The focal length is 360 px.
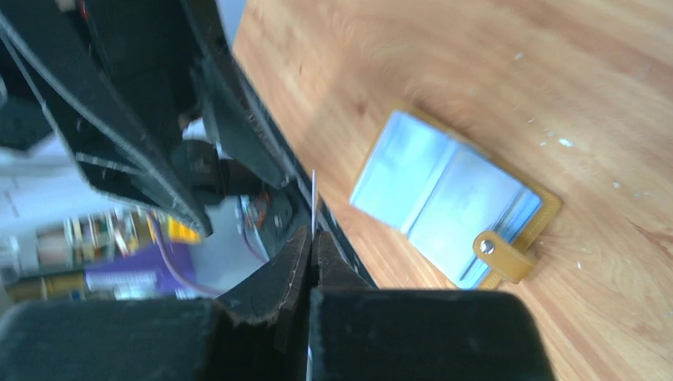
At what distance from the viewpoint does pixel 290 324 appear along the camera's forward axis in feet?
0.200

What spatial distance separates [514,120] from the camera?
10.14 inches

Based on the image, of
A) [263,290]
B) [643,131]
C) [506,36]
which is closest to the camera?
[263,290]

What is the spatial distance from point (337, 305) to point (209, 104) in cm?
19.1

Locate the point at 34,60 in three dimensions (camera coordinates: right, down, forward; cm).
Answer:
(-11.9, -5.1, 13.7)

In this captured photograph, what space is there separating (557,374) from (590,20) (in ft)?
0.748

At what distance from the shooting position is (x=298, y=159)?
0.471 metres

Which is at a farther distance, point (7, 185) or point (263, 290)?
point (7, 185)

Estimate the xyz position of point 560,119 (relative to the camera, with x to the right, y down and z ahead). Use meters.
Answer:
(0.146, -0.046, 0.235)

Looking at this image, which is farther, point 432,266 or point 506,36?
point 432,266

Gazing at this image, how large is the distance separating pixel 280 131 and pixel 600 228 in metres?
0.390

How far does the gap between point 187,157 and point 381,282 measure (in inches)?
10.72

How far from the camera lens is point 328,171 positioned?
423 mm

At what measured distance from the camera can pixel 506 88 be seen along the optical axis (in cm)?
26.1

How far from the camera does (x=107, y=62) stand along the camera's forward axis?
169 millimetres

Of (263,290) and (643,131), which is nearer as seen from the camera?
(263,290)

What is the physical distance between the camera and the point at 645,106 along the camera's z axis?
0.202 meters

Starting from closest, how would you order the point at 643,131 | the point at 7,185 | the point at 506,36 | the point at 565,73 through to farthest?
the point at 643,131 → the point at 565,73 → the point at 506,36 → the point at 7,185

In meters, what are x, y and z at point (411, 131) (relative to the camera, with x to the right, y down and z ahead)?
(0.062, -0.049, 0.298)

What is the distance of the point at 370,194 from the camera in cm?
31.9

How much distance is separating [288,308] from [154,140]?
0.411 feet

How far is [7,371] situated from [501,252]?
0.257 metres

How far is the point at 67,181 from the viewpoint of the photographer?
0.399m
